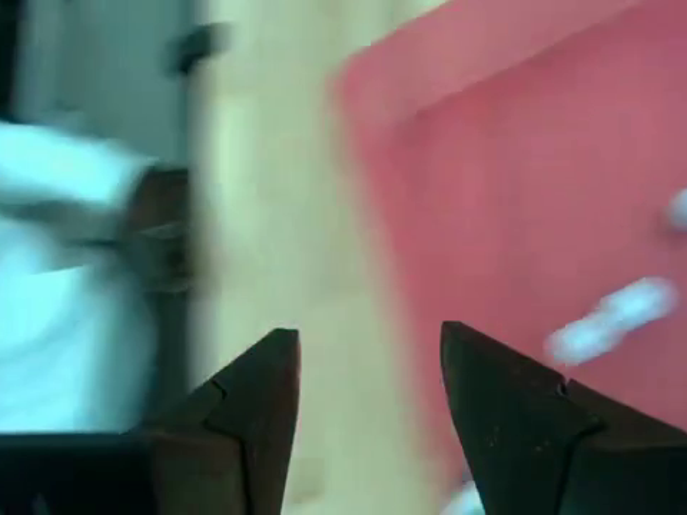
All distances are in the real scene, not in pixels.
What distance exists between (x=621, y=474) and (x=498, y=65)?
0.28 meters

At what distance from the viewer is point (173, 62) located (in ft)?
1.33

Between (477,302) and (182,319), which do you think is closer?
(477,302)

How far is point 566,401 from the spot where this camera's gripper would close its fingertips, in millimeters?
48

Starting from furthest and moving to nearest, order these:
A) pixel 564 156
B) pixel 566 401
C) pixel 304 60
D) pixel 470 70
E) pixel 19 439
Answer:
pixel 304 60, pixel 470 70, pixel 564 156, pixel 566 401, pixel 19 439

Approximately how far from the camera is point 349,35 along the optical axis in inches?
13.03

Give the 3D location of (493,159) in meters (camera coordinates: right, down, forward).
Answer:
(0.087, -0.057, 0.275)

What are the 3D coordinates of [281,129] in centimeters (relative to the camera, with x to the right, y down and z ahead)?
(-4.7, -9.6, 34.7)

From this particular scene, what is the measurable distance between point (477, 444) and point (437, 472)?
201mm

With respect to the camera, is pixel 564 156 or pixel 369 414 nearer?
pixel 564 156

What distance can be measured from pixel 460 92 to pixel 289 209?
0.14 meters

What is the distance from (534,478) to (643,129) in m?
0.24

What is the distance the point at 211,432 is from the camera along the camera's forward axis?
5.7 centimetres

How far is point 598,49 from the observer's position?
0.26 metres

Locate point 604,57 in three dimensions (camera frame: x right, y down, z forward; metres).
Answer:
(0.142, -0.108, 0.255)

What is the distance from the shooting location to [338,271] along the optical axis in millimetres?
310

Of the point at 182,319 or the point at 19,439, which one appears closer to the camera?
the point at 19,439

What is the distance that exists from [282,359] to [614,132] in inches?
9.51

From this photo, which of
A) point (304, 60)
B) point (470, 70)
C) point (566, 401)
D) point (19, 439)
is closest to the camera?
point (19, 439)

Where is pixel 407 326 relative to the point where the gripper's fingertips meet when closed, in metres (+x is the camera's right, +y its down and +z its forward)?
(0.032, 0.023, 0.176)

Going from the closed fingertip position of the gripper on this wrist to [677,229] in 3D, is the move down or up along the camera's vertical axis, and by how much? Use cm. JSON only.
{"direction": "up", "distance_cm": 3.3}

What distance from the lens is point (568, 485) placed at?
0.06 metres

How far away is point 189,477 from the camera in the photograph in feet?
0.13

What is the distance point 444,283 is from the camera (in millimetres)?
277

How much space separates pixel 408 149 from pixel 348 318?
11.5 centimetres

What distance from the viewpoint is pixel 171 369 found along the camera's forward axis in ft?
1.18

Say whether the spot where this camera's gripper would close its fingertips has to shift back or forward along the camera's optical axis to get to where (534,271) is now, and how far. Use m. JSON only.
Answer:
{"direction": "forward", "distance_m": 0.147}
